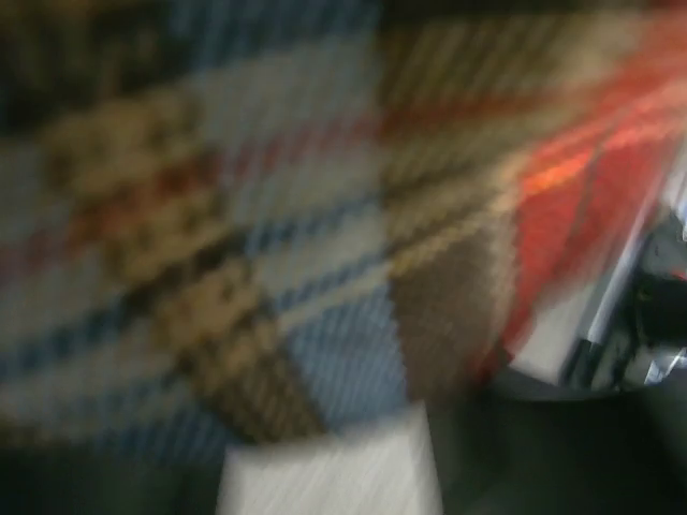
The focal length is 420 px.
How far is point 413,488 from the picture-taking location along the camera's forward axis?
25.1cm

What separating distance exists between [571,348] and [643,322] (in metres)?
0.082

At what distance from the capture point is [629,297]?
35.7cm

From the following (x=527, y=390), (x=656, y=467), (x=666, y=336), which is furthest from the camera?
(x=666, y=336)

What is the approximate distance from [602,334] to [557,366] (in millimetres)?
60

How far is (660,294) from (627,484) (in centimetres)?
38.4

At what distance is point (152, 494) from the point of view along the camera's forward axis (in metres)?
0.068

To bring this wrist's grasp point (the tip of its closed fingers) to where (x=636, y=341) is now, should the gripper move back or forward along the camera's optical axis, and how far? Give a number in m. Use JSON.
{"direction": "forward", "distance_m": 0.204}

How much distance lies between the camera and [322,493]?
0.222m

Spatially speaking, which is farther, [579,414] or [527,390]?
[527,390]

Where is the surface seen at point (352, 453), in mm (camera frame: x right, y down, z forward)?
(4, 106, 230)

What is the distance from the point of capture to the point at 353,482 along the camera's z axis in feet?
0.758

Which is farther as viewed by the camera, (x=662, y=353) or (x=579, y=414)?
(x=662, y=353)

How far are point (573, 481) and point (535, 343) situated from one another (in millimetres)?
273

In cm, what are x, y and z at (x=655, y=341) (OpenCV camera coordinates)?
(25.8, 6.8, 34.6)

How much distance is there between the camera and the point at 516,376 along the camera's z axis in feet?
0.279

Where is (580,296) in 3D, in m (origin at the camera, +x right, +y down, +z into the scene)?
(0.186, 0.029, 0.329)

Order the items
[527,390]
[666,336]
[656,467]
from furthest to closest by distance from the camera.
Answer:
[666,336] → [527,390] → [656,467]

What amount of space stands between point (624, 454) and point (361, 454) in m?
0.208

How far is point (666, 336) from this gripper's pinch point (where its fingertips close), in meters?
0.327

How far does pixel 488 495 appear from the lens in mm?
76

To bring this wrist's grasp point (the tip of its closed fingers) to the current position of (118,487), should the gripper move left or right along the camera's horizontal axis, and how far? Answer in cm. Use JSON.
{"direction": "left", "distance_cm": 2.9}

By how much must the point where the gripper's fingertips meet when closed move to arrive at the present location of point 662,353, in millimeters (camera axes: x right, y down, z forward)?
(269, 60, 199)

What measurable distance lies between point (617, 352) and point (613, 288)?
0.053 meters

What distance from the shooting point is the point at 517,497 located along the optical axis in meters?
0.068

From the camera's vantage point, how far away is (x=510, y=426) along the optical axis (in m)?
0.065
